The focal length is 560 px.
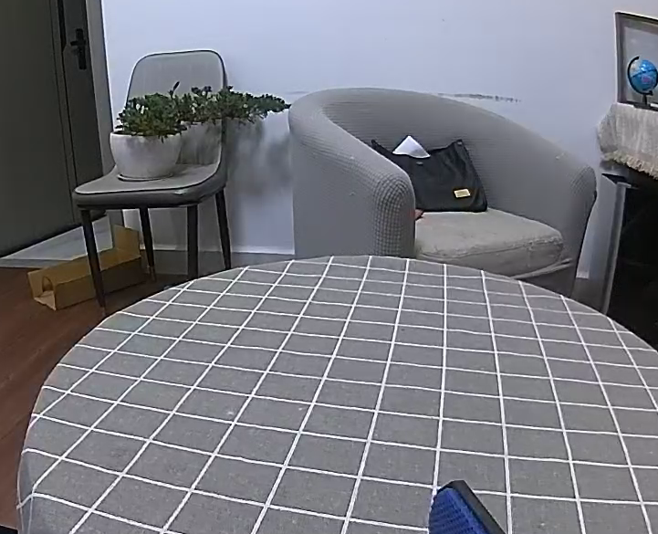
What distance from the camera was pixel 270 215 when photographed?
77.58 inches

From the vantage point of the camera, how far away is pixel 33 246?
8.221 feet

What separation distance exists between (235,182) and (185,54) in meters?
0.487

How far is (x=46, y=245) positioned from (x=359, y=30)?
6.037 ft

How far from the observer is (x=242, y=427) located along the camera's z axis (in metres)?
0.321

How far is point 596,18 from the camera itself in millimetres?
1571

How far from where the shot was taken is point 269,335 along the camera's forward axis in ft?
1.444

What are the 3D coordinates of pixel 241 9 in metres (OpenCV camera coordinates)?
(-0.254, -0.871, 1.735)

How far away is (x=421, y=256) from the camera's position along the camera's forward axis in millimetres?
1174

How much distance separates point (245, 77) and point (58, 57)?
1396mm

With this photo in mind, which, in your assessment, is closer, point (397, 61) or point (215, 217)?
point (397, 61)

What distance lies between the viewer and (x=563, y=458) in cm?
29.4

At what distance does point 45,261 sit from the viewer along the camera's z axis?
89.93 inches

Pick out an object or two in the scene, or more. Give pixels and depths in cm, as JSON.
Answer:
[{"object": "round table", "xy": [375, 407], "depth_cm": 34.5}]

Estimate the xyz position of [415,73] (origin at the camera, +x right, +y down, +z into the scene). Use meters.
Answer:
(0.300, -0.622, 1.731)

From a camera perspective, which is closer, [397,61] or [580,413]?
[580,413]

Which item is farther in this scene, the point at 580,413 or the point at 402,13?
the point at 402,13

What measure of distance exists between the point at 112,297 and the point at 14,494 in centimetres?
103.1
